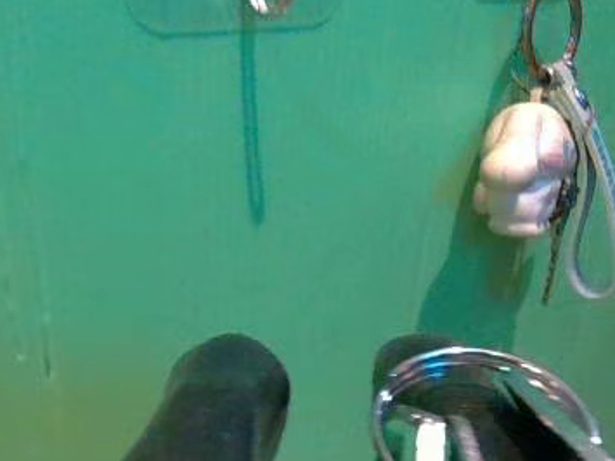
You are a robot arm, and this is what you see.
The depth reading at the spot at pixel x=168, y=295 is 16.1 centimetres.
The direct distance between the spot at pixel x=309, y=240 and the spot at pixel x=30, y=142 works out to 7.7 centimetres.
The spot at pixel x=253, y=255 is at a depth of 17.3 centimetres.
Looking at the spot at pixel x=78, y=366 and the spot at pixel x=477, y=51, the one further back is the spot at pixel x=477, y=51.
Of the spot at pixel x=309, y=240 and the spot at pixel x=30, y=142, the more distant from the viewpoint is the spot at pixel x=309, y=240.
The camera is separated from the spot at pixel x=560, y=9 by 21.6 centimetres.
